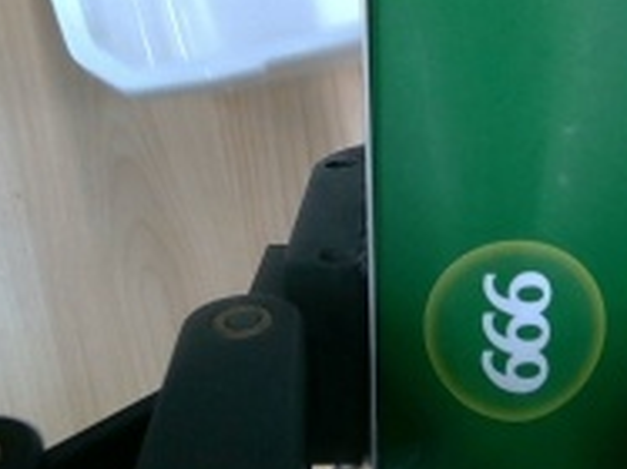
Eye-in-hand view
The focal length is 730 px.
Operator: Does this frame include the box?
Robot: Yep
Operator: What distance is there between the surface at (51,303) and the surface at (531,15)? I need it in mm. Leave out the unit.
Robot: 321
